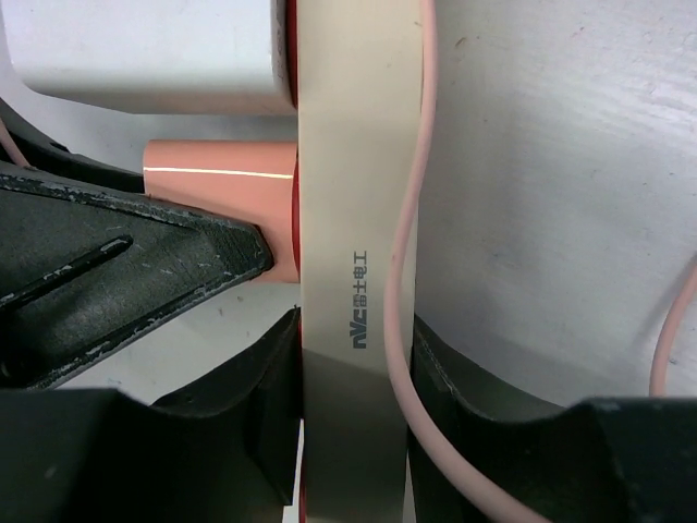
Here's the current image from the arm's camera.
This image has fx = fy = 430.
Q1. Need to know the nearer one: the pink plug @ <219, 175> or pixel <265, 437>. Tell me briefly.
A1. That would be pixel <265, 437>.

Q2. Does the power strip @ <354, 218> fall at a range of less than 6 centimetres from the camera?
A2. no

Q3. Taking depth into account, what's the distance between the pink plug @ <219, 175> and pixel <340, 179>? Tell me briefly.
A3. They're about 3.5 centimetres apart.

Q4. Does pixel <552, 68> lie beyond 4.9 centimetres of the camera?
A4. yes

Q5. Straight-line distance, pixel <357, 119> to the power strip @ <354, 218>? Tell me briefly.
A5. My estimate is 2.4 centimetres.

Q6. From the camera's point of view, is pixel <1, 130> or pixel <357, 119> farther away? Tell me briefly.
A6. Pixel <1, 130>, it's more distant.

